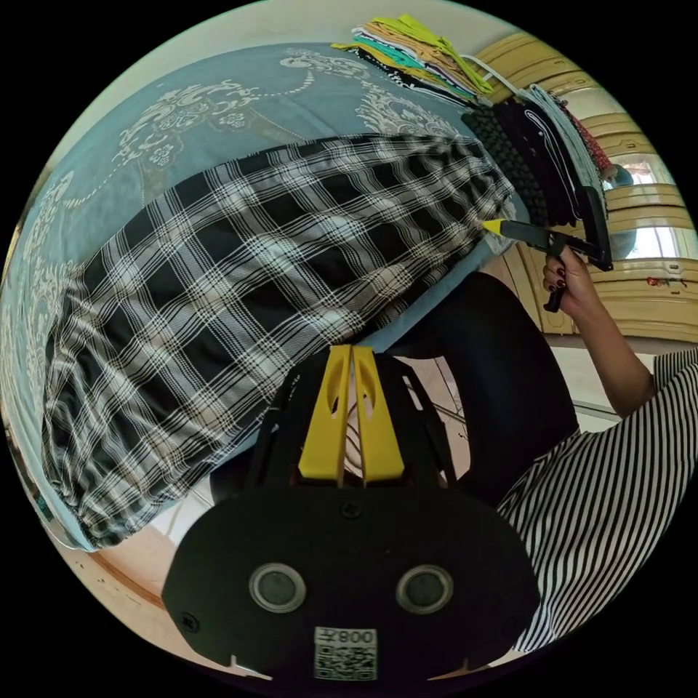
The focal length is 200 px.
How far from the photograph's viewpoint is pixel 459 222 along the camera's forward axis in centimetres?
24.4

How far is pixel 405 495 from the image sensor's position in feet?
0.16

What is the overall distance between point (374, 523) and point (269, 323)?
0.18 metres

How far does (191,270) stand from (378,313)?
0.20 meters

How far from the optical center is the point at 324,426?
0.08 meters

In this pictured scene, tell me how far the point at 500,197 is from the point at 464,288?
10.07 inches

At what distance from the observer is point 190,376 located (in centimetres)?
16.2

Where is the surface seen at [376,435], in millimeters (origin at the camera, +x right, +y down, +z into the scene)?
(10, 31, 73)

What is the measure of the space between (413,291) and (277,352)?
162mm

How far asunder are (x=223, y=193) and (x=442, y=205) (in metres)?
0.29

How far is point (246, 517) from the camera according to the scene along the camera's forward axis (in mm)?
42

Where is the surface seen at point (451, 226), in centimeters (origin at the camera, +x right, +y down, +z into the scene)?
(14.4, -18.2, 23.9)

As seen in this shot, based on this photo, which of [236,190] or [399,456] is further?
[236,190]

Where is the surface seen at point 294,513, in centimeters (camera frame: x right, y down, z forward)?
(-1.6, 4.4, 4.5)

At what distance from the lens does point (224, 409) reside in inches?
6.73

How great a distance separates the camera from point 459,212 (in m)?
0.24

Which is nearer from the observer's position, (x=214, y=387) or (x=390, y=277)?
(x=214, y=387)

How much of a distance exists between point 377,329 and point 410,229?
0.14 m

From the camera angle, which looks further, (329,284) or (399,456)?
(329,284)

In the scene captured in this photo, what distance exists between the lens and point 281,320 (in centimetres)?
18.5

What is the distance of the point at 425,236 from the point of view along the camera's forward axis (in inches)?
8.90
